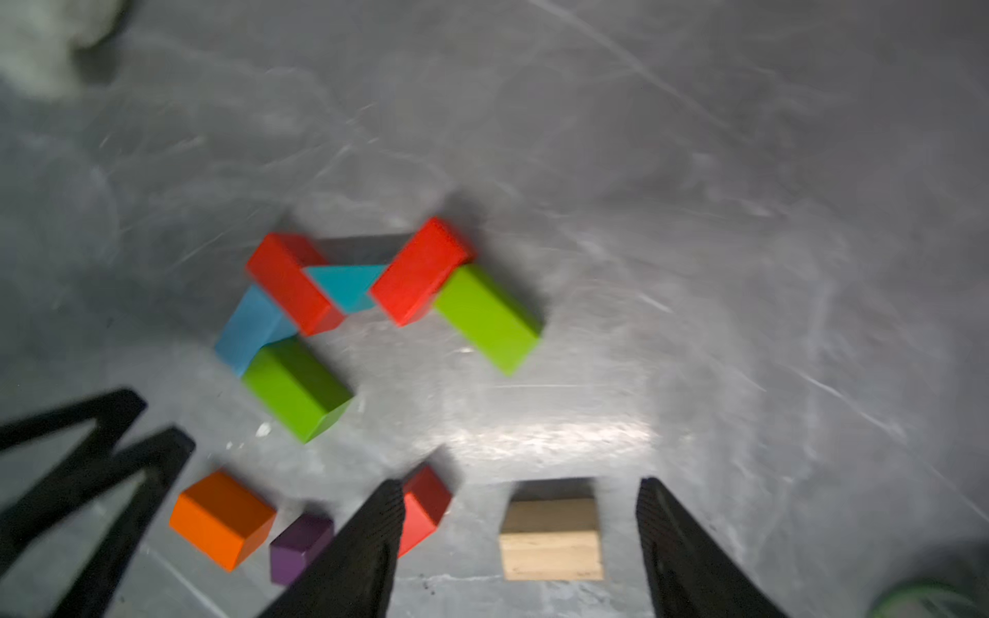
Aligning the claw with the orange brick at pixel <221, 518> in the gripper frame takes 21.0 cm left and 15.8 cm down.
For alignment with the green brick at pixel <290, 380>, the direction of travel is left.
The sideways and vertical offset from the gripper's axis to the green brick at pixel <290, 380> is 14.5 cm left and 5.9 cm down.
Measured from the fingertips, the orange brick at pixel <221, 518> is 28.1 cm away.
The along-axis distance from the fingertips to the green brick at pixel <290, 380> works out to 12.2 cm.
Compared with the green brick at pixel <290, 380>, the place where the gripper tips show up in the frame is lower.
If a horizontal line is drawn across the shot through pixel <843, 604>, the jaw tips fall above it.
